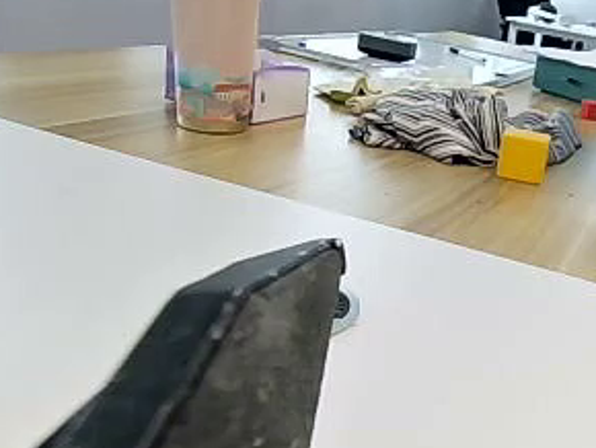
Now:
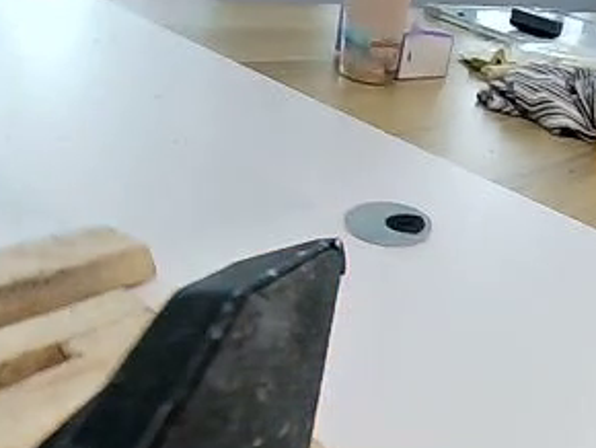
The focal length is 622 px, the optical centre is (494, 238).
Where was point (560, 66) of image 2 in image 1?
[434, 90]
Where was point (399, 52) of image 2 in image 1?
[251, 93]
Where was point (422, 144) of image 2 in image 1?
[301, 197]
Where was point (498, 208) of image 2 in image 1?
[420, 263]
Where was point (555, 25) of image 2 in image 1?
[409, 48]
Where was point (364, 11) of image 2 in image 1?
[202, 50]
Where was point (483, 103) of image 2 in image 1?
[359, 140]
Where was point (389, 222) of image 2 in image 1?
hidden
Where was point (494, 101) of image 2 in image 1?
[371, 136]
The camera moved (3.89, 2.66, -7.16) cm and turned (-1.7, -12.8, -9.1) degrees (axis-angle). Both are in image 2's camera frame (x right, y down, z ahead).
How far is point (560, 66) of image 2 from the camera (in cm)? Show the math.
In image 1: (434, 90)
Lens distortion: small
Corrected for the turn = (434, 90) rotated by (1.7, 12.8, 9.1) degrees = (599, 73)
Disparity in x = 599 - 560 = 39 px
Pixels from centre = 599 - 494 = 105 px
Depth = (focal length · move right - pixels from centre · move ahead) / disparity = (622 · 3.89 - 105 · (-7.16)) / 39 = (2419.58 - (-751.8)) / 39 = 3171.38 / 39 = 81.3 cm
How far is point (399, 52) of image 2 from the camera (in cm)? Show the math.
In image 1: (251, 93)
Lens distortion: small
Corrected for the turn = (251, 93) rotated by (1.7, 12.8, 9.1) degrees = (424, 58)
Disparity in x = 424 - 399 = 25 px
Pixels from centre = 424 - 494 = -70 px
Depth = (focal length · move right - pixels from centre · move ahead) / disparity = (622 · 3.89 - (-70) · (-7.16)) / 25 = (2419.58 - 501.2) / 25 = 1918.38 / 25 = 76.7 cm
